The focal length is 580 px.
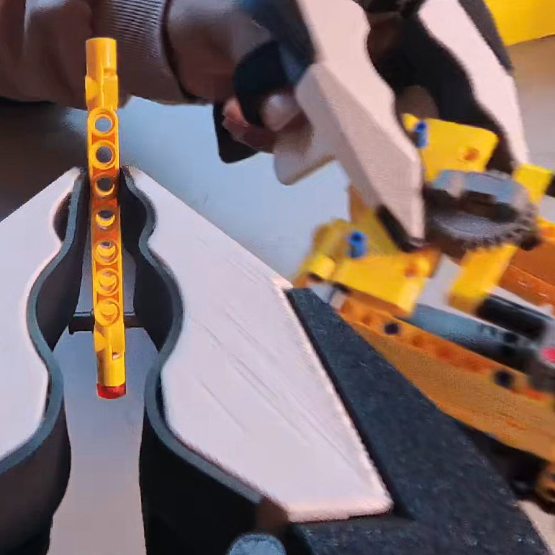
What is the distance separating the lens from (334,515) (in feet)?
0.229

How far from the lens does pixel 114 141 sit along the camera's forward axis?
0.132m

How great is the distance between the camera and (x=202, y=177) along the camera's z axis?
0.385m

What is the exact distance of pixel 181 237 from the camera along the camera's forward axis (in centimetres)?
10.6

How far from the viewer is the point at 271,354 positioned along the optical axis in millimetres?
87

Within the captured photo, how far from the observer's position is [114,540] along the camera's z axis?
0.755ft

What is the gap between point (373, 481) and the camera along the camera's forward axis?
74mm

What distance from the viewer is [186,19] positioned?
11.74 inches

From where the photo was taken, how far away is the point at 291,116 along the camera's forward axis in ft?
0.750
